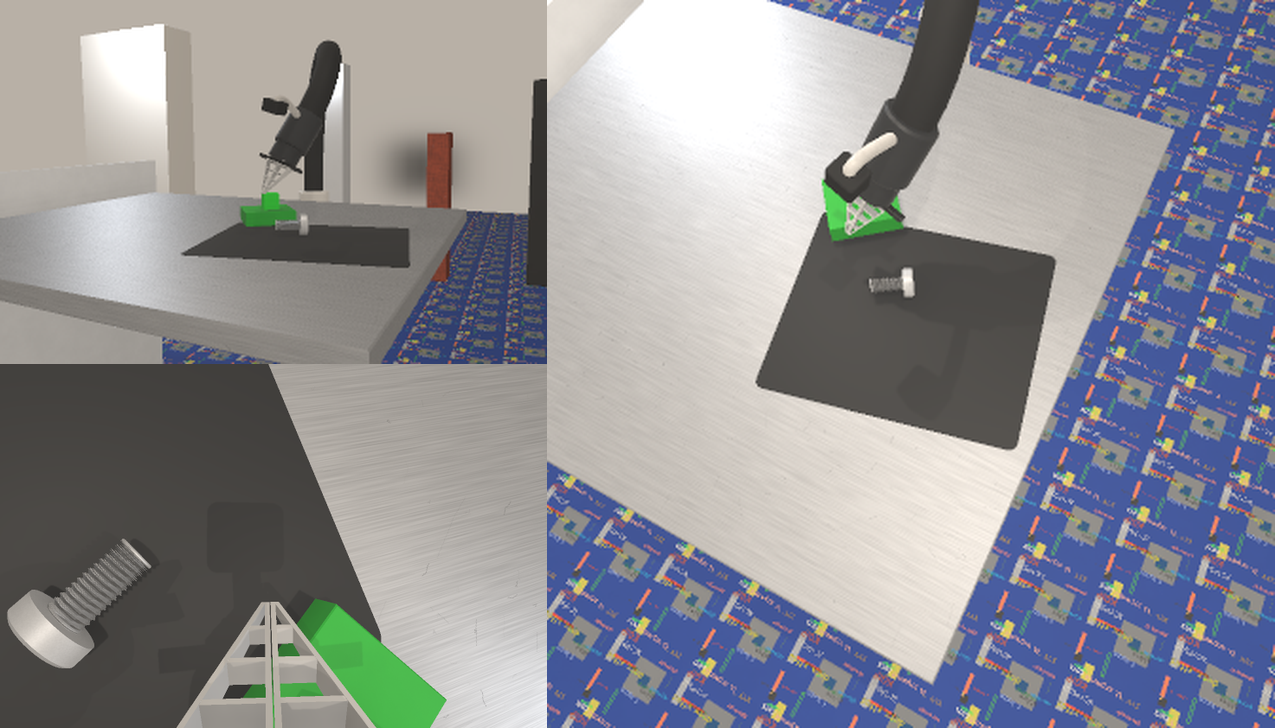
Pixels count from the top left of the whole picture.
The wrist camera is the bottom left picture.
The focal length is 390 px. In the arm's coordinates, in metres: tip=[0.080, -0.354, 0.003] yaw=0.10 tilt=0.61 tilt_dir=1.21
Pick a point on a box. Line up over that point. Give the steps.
Box: at (362, 676)
Where the gripper would land, going straight down: (231, 590)
Error right in the picture ≈ 0.065 m
Error up in the picture ≈ -0.048 m
Picture right, in the arm's axes = (cos(yaw), sin(yaw)) = (cos(0.10), sin(0.10)) = (0.995, 0.100)
Picture up, in the arm's axes = (-sin(yaw), cos(yaw)) = (-0.100, 0.995)
Move = error right × picture right + error up × picture up = 0.065 × (0.995, 0.100) + (-0.048) × (-0.100, 0.995) = (0.069, -0.041) m
Target = tip + move = (0.080, -0.354) + (0.069, -0.041) = (0.149, -0.395) m
Distance to move = √(0.069² + (-0.041)²) = 0.080 m
Lined up already (within 0.02 m)? 0.080 ≥ 0.02, so no
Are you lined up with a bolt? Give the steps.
Bolt: at (73, 610)
Where the gripper would land, going straight down: (231, 590)
Error right in the picture ≈ -0.078 m
Error up in the picture ≈ -0.001 m
Picture right, in the arm's axes = (cos(yaw), sin(yaw)) = (cos(0.10), sin(0.10)) = (0.995, 0.100)
Picture up, in the arm's axes = (-sin(yaw), cos(yaw)) = (-0.100, 0.995)
Move = error right × picture right + error up × picture up = -0.078 × (0.995, 0.100) + (-0.001) × (-0.100, 0.995) = (-0.078, -0.009) m
Target = tip + move = (0.080, -0.354) + (-0.078, -0.009) = (0.002, -0.363) m
Distance to move = √((-0.078)² + (-0.009)²) = 0.079 m
Lined up (within 0.02 m)? 0.079 ≥ 0.02, so no
